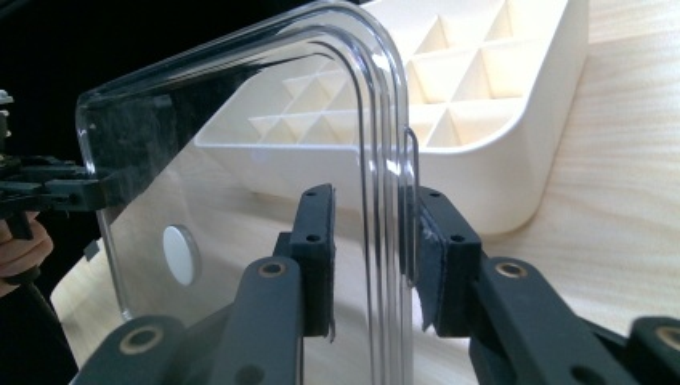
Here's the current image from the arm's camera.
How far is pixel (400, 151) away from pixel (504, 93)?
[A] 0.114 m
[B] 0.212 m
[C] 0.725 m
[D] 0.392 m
B
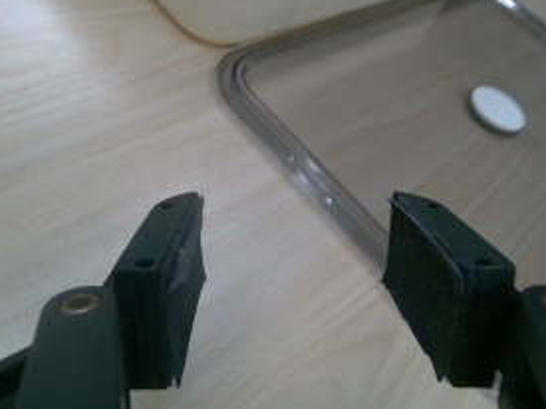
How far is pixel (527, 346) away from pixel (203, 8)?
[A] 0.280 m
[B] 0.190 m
B
